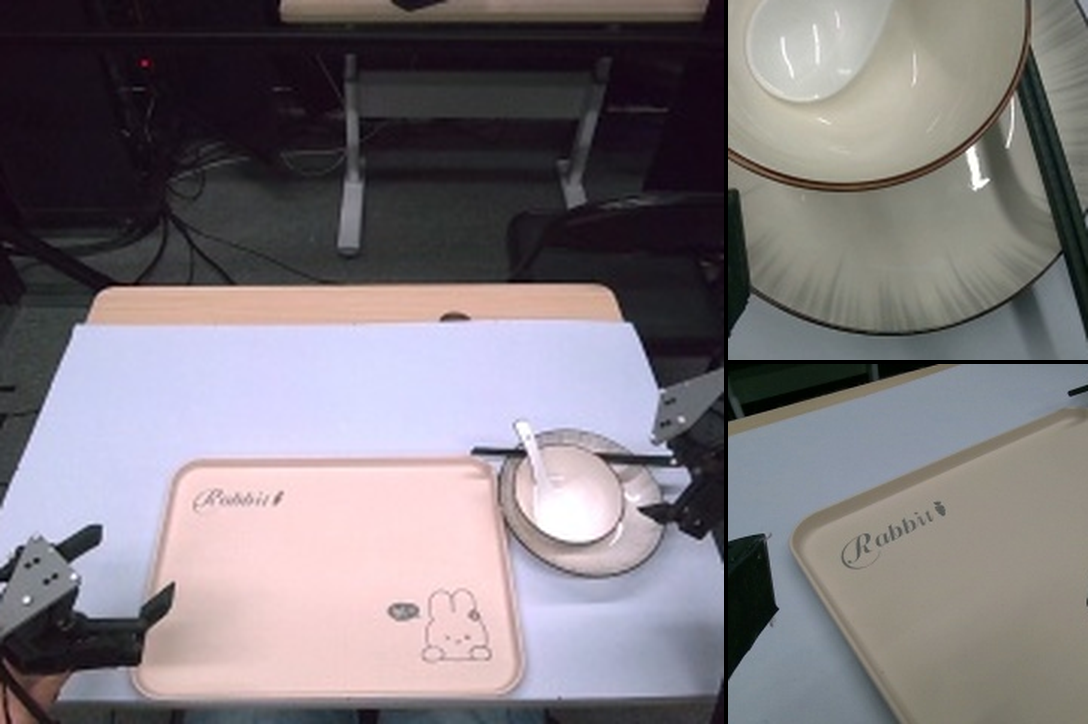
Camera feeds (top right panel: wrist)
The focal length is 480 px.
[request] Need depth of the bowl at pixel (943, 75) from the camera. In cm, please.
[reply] About 19.3 cm
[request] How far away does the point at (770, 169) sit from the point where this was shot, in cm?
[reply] About 14.1 cm
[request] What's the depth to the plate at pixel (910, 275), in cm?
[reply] About 20.2 cm
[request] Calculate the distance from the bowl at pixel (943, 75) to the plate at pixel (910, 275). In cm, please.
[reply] About 8.5 cm
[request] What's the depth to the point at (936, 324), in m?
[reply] About 0.184 m
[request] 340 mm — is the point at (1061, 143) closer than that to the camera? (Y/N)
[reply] Y
